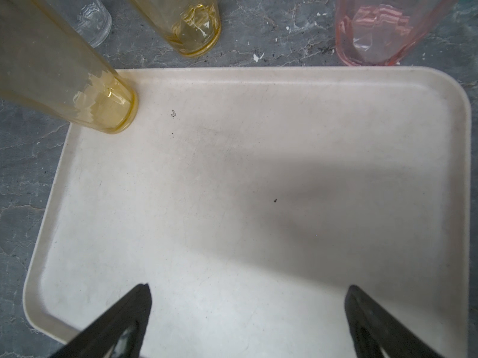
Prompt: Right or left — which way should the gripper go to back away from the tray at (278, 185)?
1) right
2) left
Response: 2

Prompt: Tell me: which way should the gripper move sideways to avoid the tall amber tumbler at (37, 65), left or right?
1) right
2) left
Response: 1

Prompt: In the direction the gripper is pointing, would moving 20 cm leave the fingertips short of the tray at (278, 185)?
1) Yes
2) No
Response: 2

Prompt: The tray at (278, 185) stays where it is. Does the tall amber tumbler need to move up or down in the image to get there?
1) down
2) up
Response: 1

